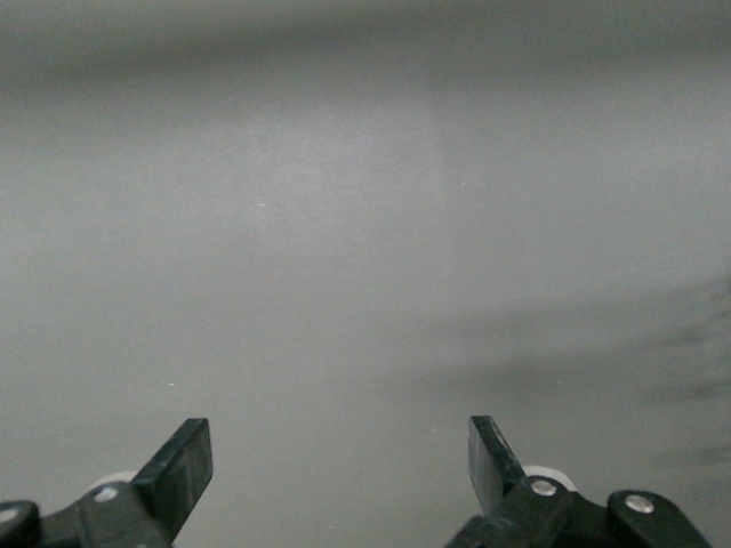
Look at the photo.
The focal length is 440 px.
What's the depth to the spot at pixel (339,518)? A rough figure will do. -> 550 millimeters
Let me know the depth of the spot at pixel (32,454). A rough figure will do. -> 570 millimeters
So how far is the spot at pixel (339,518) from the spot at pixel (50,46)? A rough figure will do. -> 662 millimeters
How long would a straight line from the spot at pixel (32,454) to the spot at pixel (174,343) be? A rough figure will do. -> 250 millimeters
